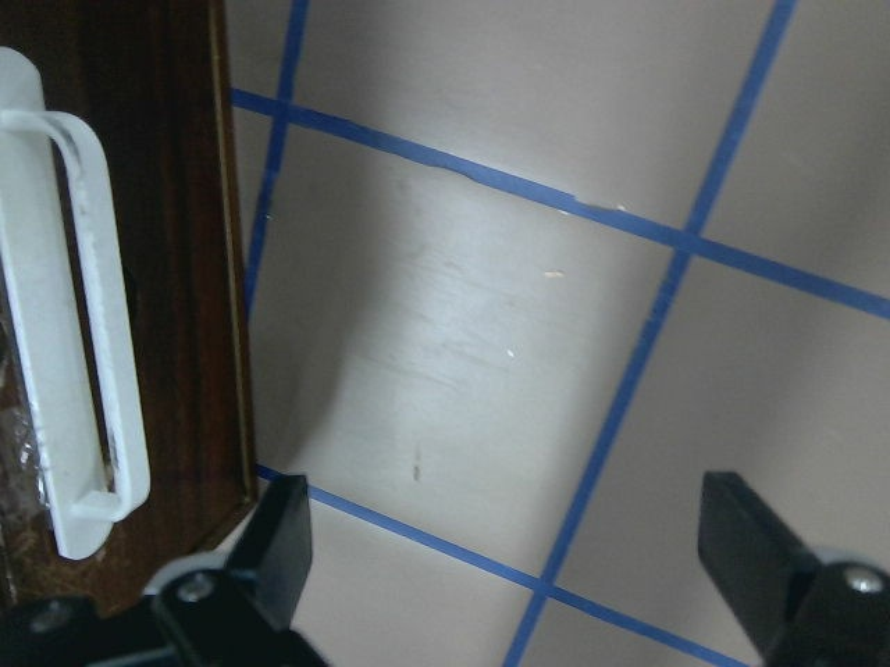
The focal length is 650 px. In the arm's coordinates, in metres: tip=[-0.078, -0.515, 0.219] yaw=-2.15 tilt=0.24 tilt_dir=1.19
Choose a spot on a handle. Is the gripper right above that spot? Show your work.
Handle: at (85, 507)
Going straight down, the gripper lands at: (574, 303)
Gap right in the image ≈ -0.188 m
Gap up in the image ≈ -0.060 m
Image right, in the arm's axes = (cos(yaw), sin(yaw)) = (cos(-2.15), sin(-2.15)) = (-0.547, -0.837)
Image up, in the arm's axes = (-sin(yaw), cos(yaw)) = (0.837, -0.547)
Move = gap right × image right + gap up × image up = -0.188 × (-0.547, -0.837) + (-0.060) × (0.837, -0.547) = (0.053, 0.190) m
Target = tip + move = (-0.078, -0.515) + (0.053, 0.190) = (-0.025, -0.325) m
Length of the move = √(0.053² + 0.190²) = 0.197 m
Lined up (within 0.02 m)? 0.197 ≥ 0.02, so no
